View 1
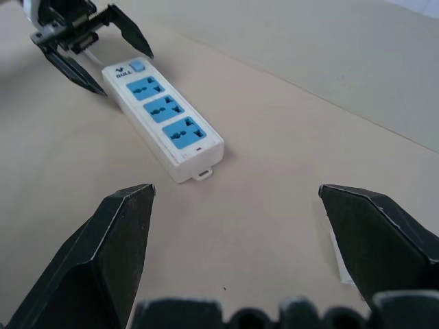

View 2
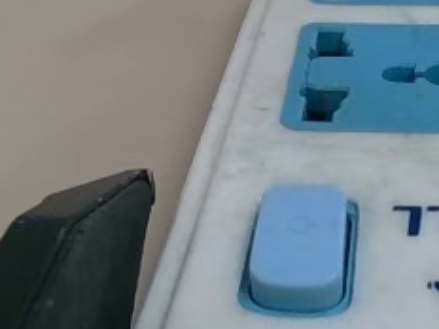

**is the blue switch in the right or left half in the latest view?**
right

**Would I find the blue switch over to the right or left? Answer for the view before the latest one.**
left

